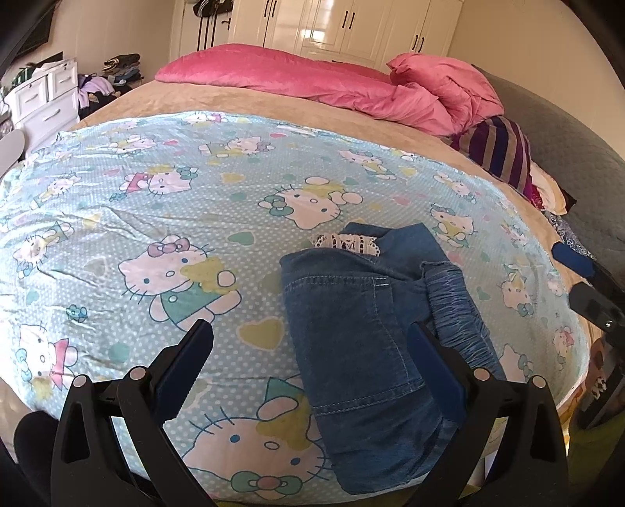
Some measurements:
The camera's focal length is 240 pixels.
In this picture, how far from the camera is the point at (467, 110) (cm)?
75.3 cm.
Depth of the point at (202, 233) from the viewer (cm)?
23.8 cm.
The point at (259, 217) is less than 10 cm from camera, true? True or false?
False.
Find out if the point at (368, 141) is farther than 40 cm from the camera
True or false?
True.
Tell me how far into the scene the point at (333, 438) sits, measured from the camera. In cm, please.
11.7 cm.
